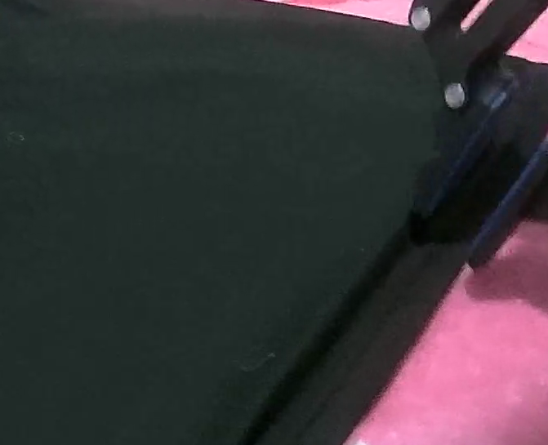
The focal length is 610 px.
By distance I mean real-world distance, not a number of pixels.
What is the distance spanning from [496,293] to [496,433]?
2.22 inches

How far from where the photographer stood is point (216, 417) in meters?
0.182

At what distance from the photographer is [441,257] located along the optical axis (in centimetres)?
22.2

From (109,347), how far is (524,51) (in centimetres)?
28.7

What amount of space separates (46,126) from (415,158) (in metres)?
0.184

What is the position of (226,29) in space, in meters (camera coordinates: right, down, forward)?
(-0.030, -0.116, 0.353)

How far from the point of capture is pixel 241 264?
225mm

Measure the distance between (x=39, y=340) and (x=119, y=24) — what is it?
238 millimetres

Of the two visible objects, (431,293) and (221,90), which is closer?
(431,293)

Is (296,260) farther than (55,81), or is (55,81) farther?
(55,81)

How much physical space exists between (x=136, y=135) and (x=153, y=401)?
0.142 m

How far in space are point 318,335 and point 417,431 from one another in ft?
0.154

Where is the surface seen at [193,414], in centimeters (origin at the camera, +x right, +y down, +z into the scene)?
(-2.6, 5.9, 18.4)

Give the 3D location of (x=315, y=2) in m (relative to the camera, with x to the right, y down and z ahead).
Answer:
(0.025, -0.150, 0.396)

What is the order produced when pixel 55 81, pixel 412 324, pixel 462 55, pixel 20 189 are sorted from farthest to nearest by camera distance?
pixel 55 81 → pixel 20 189 → pixel 412 324 → pixel 462 55

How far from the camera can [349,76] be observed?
310 mm

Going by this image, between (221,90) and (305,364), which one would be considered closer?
(305,364)

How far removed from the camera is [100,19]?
0.382 metres

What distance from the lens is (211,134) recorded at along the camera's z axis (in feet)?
0.925

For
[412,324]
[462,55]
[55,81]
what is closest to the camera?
[462,55]

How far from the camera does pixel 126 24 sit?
37.3 cm

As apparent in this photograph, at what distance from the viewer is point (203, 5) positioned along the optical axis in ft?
1.246

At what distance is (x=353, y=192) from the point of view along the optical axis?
0.249 metres
